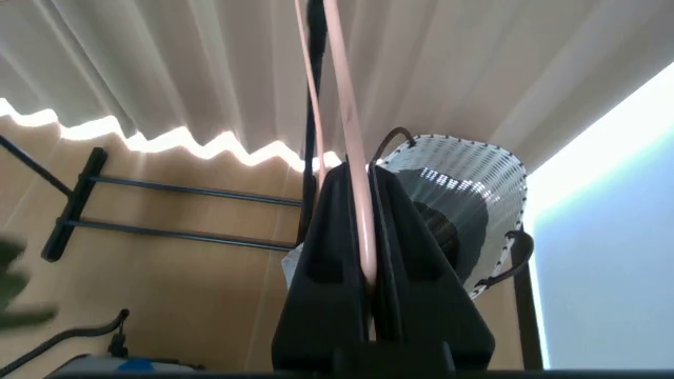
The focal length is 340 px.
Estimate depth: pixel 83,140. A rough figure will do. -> 44 inches.
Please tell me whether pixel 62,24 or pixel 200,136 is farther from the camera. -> Pixel 200,136.
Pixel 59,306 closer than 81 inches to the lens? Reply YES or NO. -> YES.
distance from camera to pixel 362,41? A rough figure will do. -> 32 inches.
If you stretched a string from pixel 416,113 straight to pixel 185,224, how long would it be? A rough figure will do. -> 30 inches.
